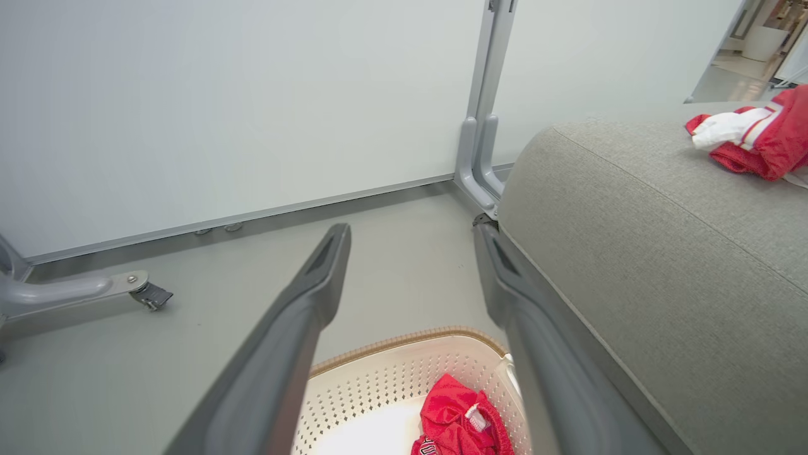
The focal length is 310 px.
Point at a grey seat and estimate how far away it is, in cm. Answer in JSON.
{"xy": [663, 239], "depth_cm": 34.8}
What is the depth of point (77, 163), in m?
0.485
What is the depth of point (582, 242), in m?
0.441
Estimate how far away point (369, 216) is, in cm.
80.7
